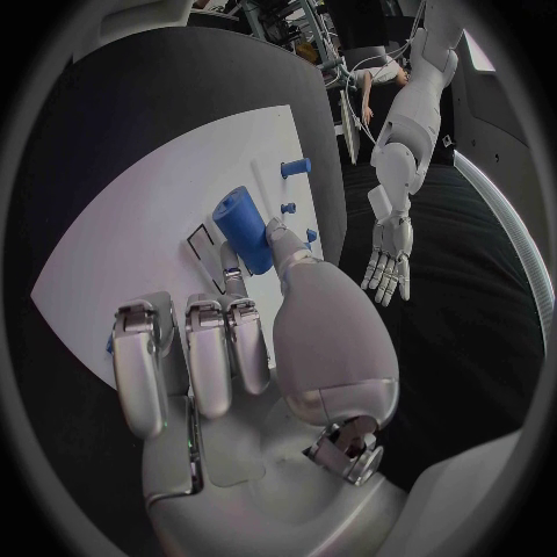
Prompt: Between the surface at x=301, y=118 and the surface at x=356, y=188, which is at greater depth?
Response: The surface at x=356, y=188, I'd say.

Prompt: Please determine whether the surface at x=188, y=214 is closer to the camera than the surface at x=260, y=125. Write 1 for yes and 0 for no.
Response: 1

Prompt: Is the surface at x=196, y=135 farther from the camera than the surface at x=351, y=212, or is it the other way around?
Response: The farther one is the surface at x=351, y=212.

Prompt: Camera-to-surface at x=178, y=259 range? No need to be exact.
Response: Roughly 0.12 meters from the viewpoint.

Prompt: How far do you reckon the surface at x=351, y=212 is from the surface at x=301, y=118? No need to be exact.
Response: About 1.34 meters, straight-line.

